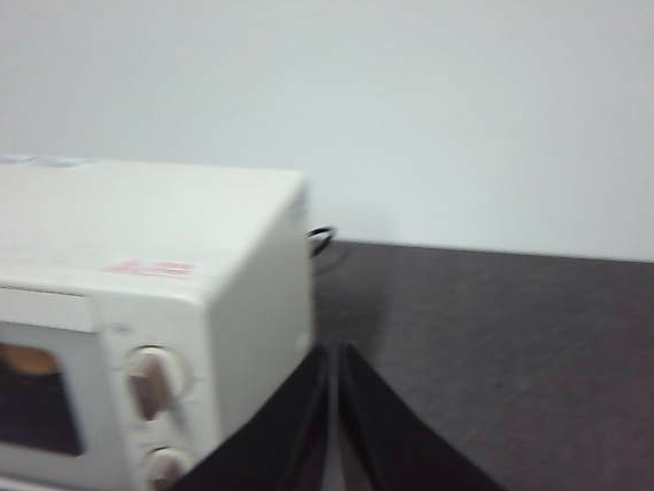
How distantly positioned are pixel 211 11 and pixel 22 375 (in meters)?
0.520

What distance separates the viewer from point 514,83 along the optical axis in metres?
0.644

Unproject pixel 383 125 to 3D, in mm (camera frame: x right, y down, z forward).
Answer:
(77, -163, 697)

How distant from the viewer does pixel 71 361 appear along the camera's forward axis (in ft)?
0.984

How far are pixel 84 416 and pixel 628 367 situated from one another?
1.601 ft

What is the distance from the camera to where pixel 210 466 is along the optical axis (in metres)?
0.074

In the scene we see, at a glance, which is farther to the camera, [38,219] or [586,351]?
[586,351]

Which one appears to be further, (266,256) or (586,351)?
(586,351)

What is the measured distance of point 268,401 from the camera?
0.307 feet

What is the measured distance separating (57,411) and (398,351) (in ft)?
1.067

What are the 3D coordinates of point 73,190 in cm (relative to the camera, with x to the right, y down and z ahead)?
(-19.6, -4.2, 39.9)

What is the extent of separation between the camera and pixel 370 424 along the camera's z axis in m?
0.084

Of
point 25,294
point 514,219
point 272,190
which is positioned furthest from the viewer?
point 514,219

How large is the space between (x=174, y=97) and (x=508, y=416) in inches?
23.30

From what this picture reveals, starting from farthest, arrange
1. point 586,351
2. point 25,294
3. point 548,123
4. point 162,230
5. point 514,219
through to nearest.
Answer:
point 514,219, point 548,123, point 586,351, point 162,230, point 25,294

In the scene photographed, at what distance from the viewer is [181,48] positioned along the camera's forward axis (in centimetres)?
70.1

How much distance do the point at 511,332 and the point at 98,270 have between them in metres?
0.443

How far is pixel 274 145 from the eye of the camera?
0.738 m

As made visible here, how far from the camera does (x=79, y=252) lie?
305 millimetres

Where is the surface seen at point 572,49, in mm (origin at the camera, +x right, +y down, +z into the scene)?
(296, -237, 617)

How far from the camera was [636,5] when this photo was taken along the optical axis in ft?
1.926

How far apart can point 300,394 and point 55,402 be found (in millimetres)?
293

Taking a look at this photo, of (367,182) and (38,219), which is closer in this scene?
(38,219)
